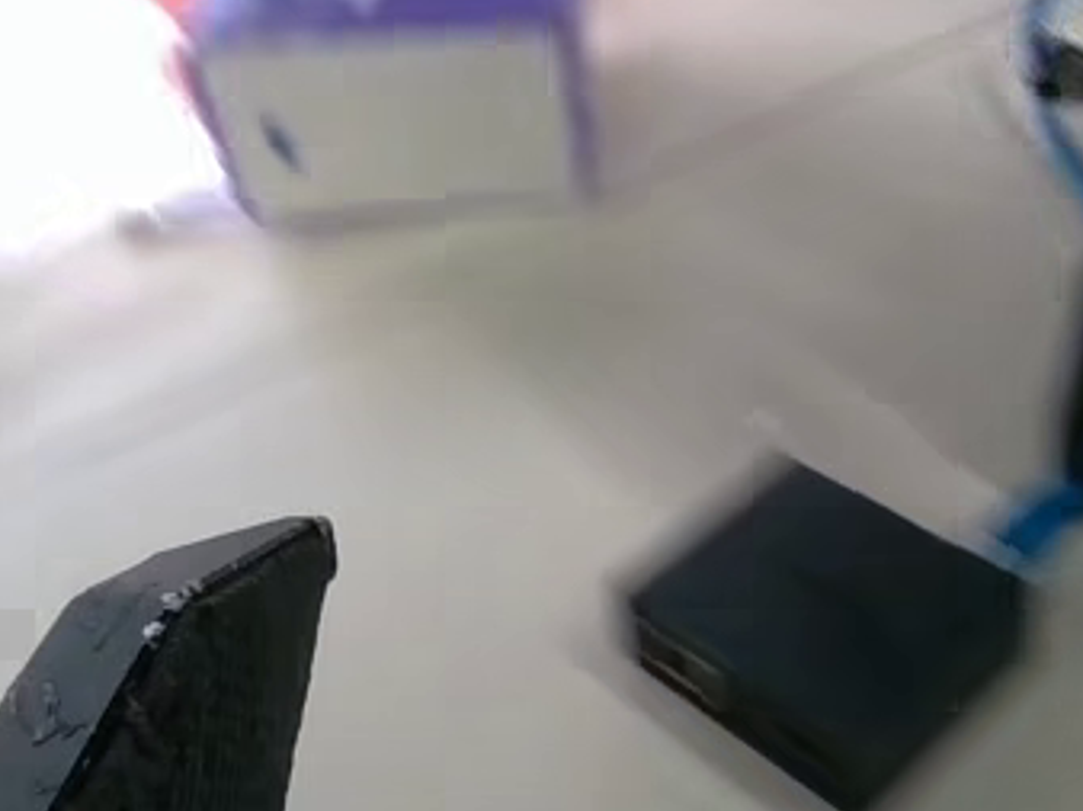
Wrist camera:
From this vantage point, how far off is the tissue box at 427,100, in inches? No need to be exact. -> 12 in
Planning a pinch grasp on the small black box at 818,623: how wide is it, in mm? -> 50 mm
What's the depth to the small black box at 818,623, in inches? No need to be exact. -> 8 in
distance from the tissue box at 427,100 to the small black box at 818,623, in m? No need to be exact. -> 0.16 m
